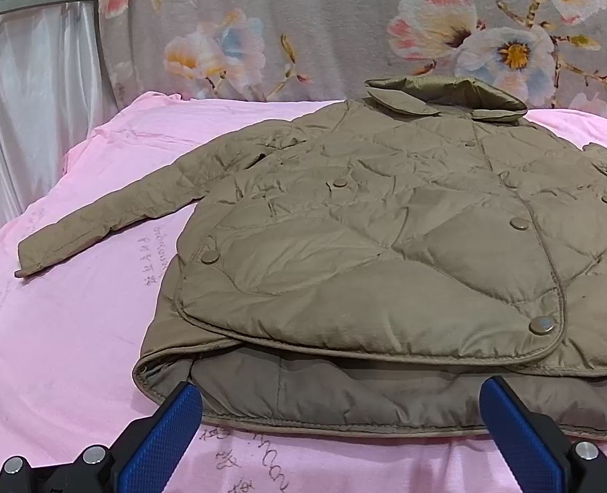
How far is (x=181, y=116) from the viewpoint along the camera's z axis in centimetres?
62.2

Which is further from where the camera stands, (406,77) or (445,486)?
(406,77)

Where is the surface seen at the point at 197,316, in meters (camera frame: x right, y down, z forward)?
(-0.059, 0.037, 0.177)

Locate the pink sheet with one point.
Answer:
(35, 365)

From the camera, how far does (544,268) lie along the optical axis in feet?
0.499

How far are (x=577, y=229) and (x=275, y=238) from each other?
0.218 meters

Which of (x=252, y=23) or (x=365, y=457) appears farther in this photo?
(x=252, y=23)

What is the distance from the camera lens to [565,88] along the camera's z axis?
49.9 cm

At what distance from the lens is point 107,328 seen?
21.2 centimetres

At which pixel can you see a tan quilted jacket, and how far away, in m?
(394,254), 0.196 m

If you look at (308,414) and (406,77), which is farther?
(406,77)

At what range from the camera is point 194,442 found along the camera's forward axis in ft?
0.446

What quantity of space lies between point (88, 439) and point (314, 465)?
12.7 centimetres

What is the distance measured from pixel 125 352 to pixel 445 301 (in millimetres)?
193

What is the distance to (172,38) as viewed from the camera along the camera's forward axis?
2.184 ft

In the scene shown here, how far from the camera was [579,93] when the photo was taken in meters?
0.486

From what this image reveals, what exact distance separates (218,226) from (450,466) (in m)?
0.225

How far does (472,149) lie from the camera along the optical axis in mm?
378

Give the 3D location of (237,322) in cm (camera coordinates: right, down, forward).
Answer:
(-3.3, 3.7, 16.2)

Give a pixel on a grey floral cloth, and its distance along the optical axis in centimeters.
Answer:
[394, 5], 51.4 centimeters
